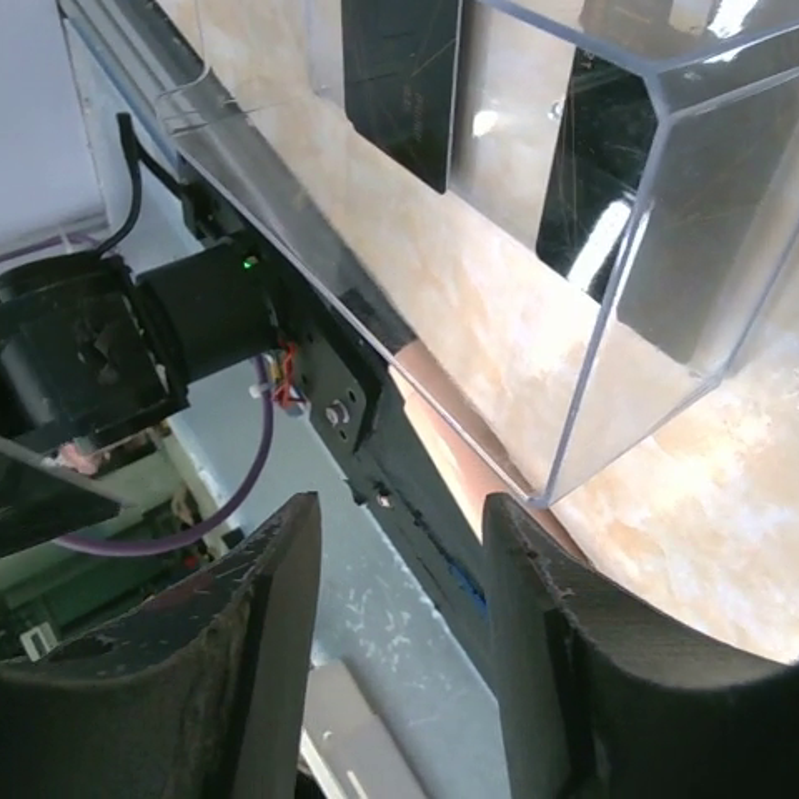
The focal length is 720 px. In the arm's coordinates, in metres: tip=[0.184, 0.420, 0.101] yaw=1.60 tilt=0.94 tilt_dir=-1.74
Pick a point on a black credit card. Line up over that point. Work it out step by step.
Black credit card: pixel (398, 34)
Where the gripper would land: (669, 357)
Gap right in the image ≈ -0.115 m
Gap up in the image ≈ 0.056 m
Image right, in the arm's axes = (cos(yaw), sin(yaw)) = (cos(1.60), sin(1.60)) = (-0.029, 1.000)
Image up, in the arm's axes = (-sin(yaw), cos(yaw)) = (-1.000, -0.029)
Move = gap right × image right + gap up × image up = -0.115 × (-0.029, 1.000) + 0.056 × (-1.000, -0.029) = (-0.053, -0.117) m
Target = tip + move = (0.184, 0.420) + (-0.053, -0.117) = (0.131, 0.303) m
Distance to move = √((-0.053)² + (-0.117)²) = 0.128 m
Lined up before moving (within 0.02 m)? 0.128 ≥ 0.02, so no
